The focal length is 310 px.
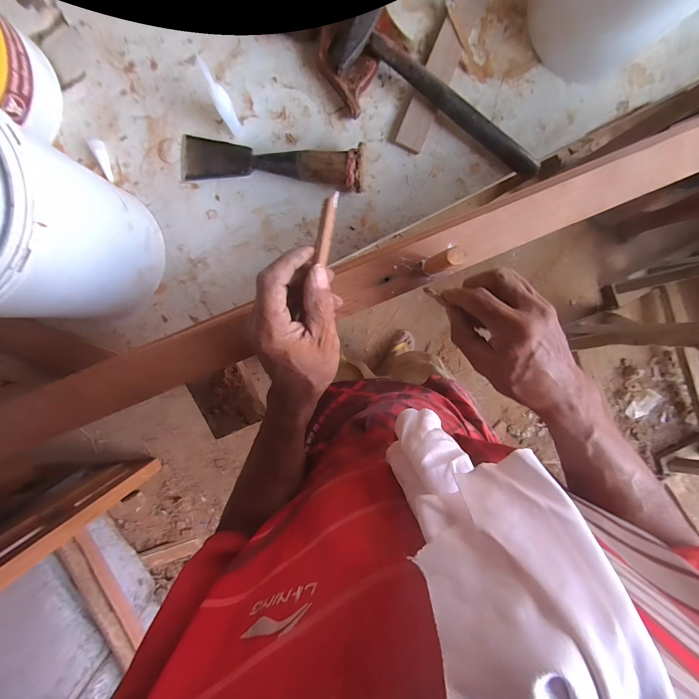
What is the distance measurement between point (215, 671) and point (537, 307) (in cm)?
32.1

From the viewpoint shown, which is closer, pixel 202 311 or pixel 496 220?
pixel 496 220

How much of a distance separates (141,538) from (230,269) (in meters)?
1.534

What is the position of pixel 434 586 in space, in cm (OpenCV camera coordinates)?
(3.4, 9.4, 12.1)

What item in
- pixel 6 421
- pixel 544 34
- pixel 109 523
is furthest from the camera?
pixel 109 523

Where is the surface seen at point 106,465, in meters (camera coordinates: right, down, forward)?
(-1.034, 0.494, 1.300)

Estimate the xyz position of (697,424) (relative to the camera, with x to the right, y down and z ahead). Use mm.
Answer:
(1569, 339, 1378)

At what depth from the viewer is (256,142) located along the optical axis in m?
0.403

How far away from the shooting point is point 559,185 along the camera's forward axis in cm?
32.1

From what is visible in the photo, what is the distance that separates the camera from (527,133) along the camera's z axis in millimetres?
423

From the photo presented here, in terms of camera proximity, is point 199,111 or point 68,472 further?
point 68,472

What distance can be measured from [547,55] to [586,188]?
23.0 cm

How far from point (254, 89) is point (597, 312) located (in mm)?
1523

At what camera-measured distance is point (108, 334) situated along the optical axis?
0.419 metres

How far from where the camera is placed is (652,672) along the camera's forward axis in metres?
0.091

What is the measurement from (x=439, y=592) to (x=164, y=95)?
0.568 m

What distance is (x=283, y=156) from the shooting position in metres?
0.372

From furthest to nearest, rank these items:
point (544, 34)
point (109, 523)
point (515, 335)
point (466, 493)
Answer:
point (109, 523) > point (544, 34) > point (515, 335) > point (466, 493)

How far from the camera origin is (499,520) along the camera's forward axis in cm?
13.0

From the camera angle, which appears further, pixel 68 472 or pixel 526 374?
pixel 68 472

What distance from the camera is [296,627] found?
166mm

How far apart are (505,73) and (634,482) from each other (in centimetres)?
51.1

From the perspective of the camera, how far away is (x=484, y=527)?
12.9 centimetres
